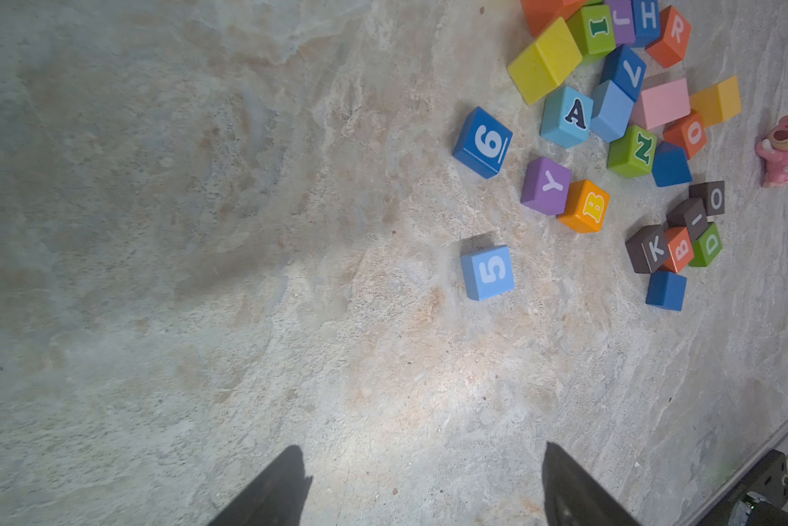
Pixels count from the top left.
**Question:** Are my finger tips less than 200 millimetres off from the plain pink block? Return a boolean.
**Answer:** false

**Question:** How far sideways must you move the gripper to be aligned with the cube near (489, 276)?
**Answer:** 41 millimetres to the right

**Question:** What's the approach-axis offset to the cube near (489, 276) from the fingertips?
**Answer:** 119 millimetres

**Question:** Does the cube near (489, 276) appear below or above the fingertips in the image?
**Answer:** above

